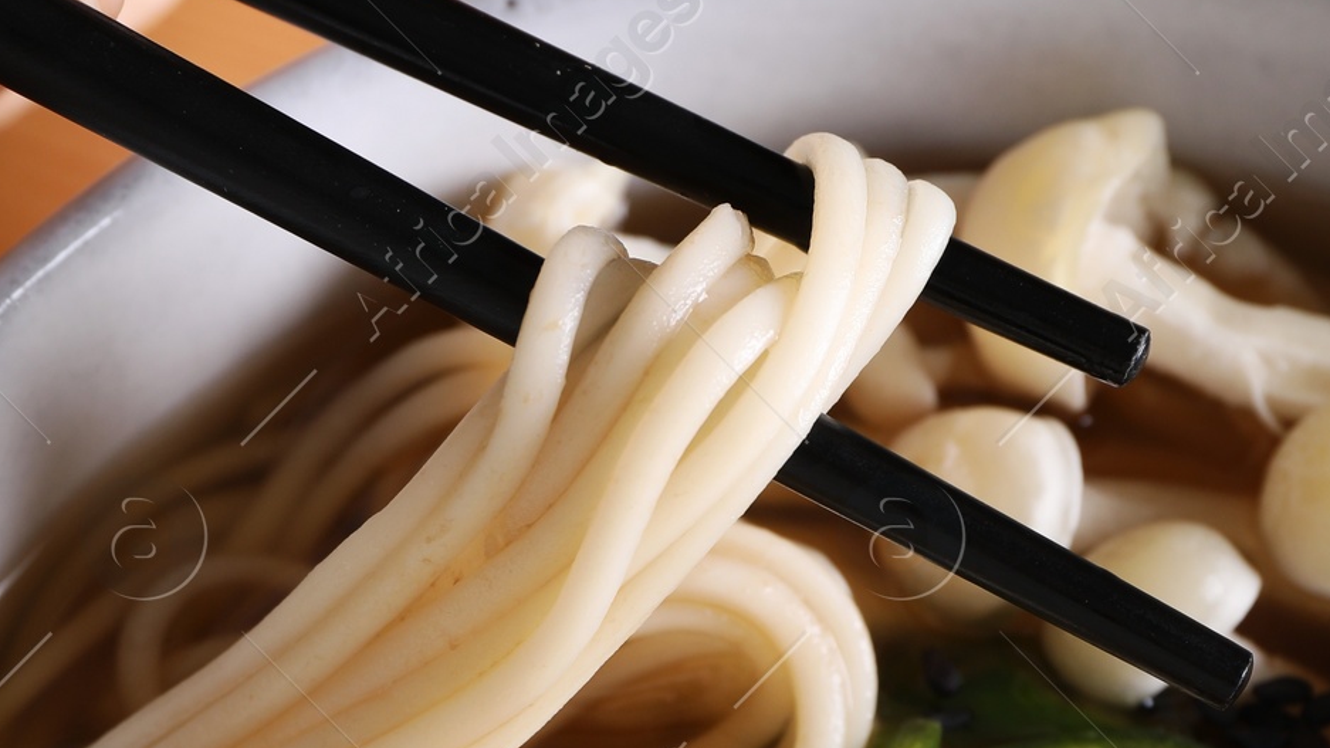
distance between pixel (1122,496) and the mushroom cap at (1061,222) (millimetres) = 20
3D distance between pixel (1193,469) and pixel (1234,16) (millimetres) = 32
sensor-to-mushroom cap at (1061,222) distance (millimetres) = 258
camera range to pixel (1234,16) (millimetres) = 254
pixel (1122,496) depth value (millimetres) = 265
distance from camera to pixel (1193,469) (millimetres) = 269
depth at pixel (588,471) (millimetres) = 239
